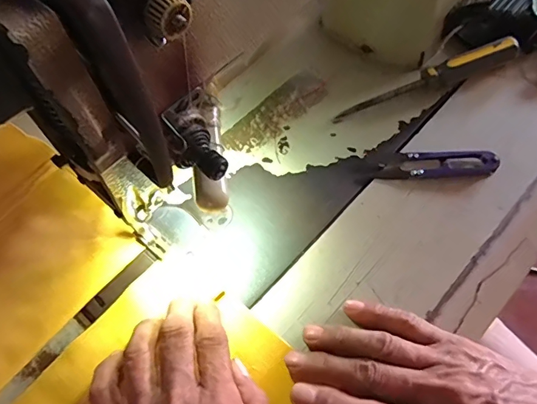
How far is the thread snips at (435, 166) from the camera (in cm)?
35.9
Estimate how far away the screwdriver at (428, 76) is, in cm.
38.8
